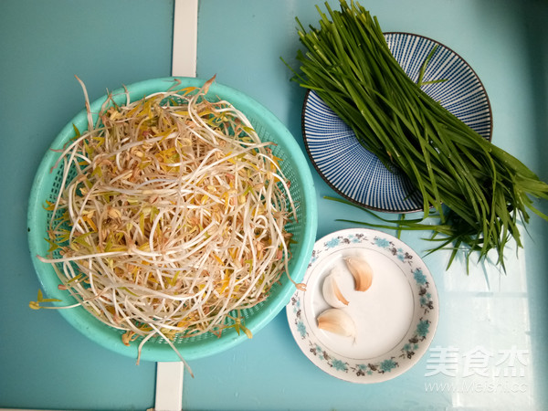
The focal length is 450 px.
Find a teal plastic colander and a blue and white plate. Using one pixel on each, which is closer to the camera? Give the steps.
Teal plastic colander: pixel (250, 316), depth ≈ 35.3 cm
Blue and white plate: pixel (363, 163), depth ≈ 42.4 cm
Comparison: 35.3 < 42.4
Closer to the camera: teal plastic colander
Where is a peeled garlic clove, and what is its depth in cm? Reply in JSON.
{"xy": [337, 322], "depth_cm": 40.0}
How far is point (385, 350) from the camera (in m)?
0.410
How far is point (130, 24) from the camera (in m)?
0.441
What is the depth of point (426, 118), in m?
0.390
